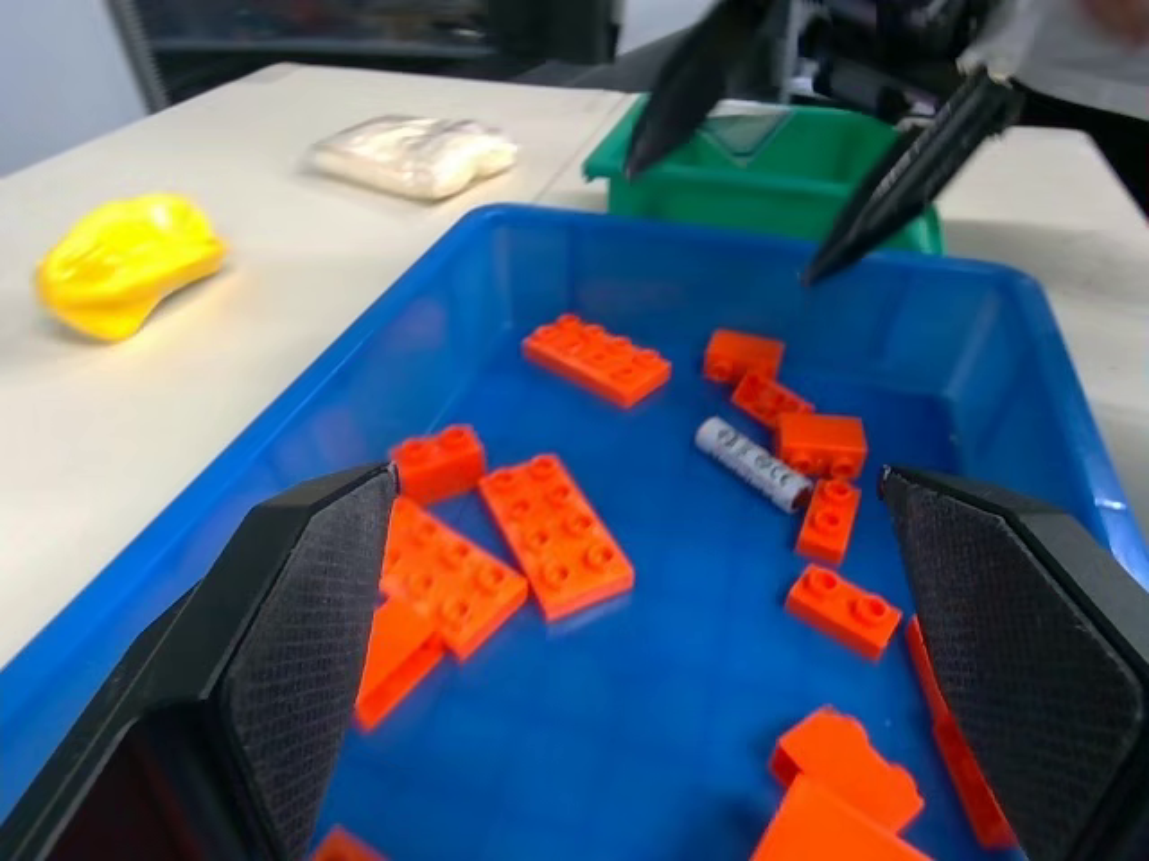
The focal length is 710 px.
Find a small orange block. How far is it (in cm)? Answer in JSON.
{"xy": [571, 564], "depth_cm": 22.8}
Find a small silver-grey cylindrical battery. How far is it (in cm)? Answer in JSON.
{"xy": [787, 488], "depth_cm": 24.8}
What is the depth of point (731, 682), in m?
0.204
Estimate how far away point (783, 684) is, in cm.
20.3
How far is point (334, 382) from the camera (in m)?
0.227
